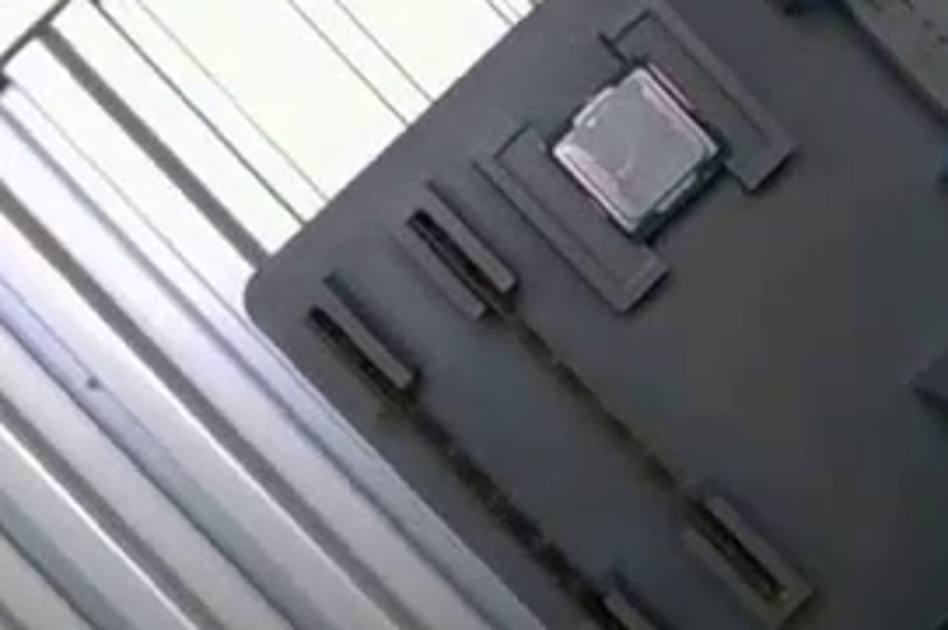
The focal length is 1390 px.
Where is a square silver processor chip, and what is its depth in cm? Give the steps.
Position in the image: (631, 148)
Opposite edges: (588, 100), (685, 197)
Size in the image = sqrt((685 - 588)^2 + (197 - 100)^2) = 137 px
Physical size: about 3.6 cm
Distance = focal length * physical size / size in the image = 1390 * 3.6 / 137 = 36.5 cm
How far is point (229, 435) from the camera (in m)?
0.38
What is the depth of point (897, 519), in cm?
37.4
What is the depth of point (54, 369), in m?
0.38
